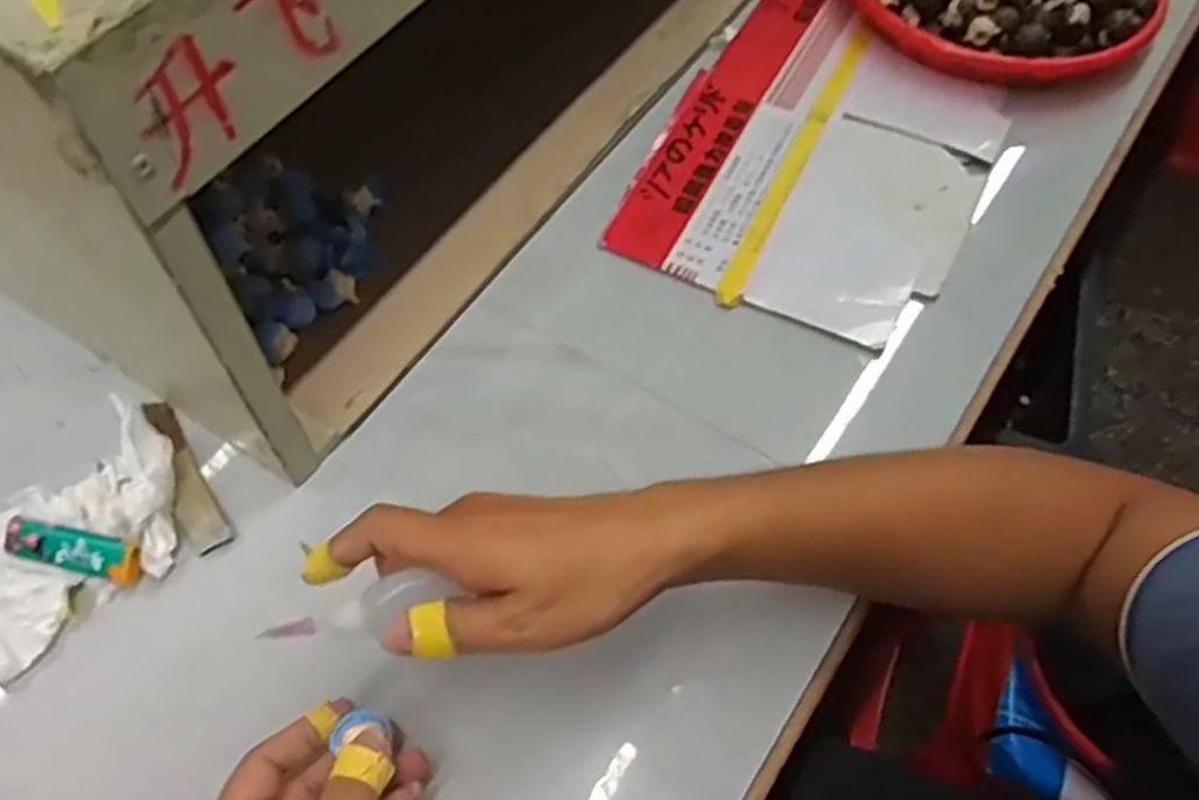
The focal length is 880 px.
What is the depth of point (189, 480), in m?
0.527
